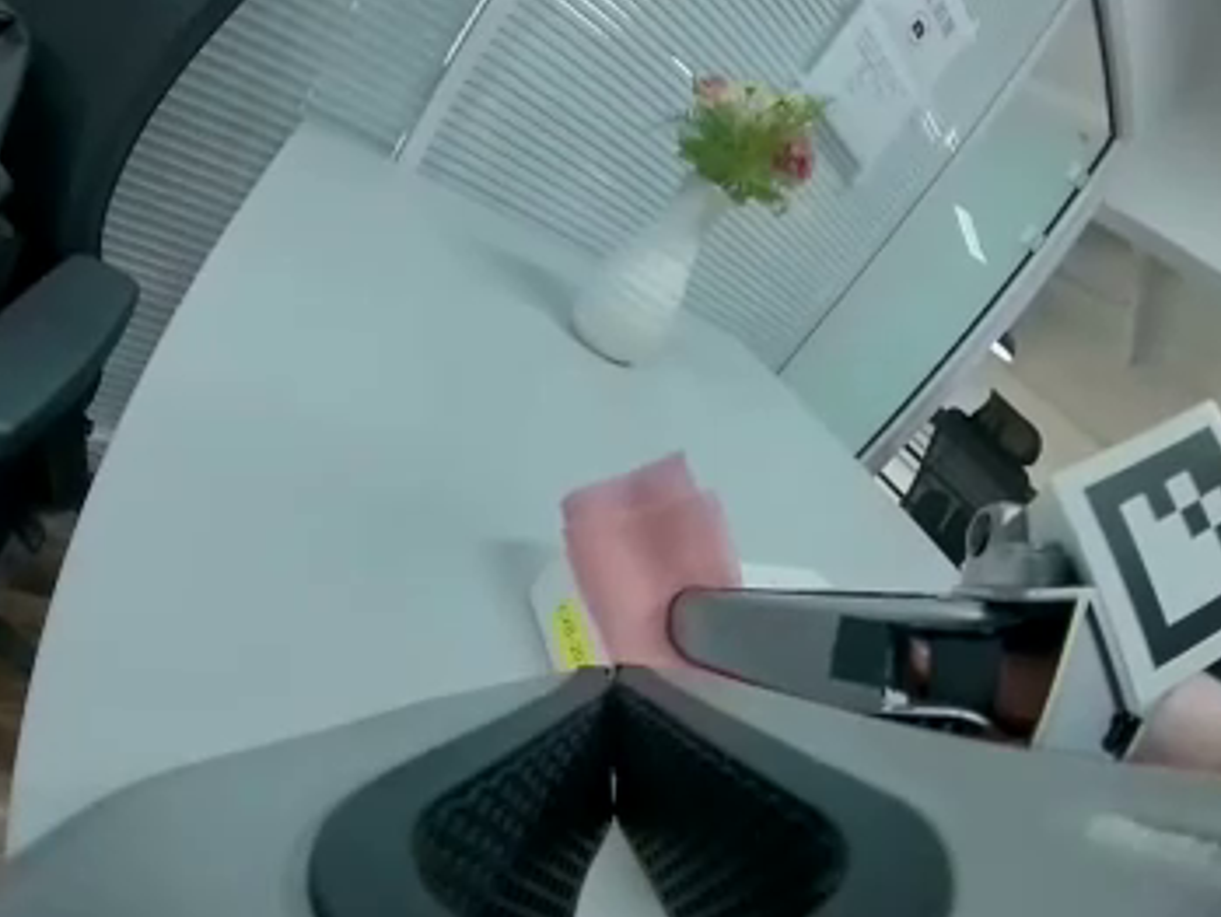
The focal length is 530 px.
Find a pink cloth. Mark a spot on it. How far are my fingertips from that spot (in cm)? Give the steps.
Where the fingertips would meet: pixel (659, 652), depth ≈ 11.0 cm
Pink cloth: pixel (648, 537), depth ≈ 19.8 cm
Forward = object depth - fingertip depth = 19.8 - 11.0 = 8.8 cm
Right of the fingertips ≈ 0.2 cm
Down from the fingertips ≈ -0.5 cm
Straight-line distance = sqrt(forward^2 + right^2 + down^2) = sqrt(8.8^2 + 0.2^2 + (-0.5)^2) = 8.8 cm
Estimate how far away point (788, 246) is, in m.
1.180
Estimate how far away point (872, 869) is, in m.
0.042
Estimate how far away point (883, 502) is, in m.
0.810
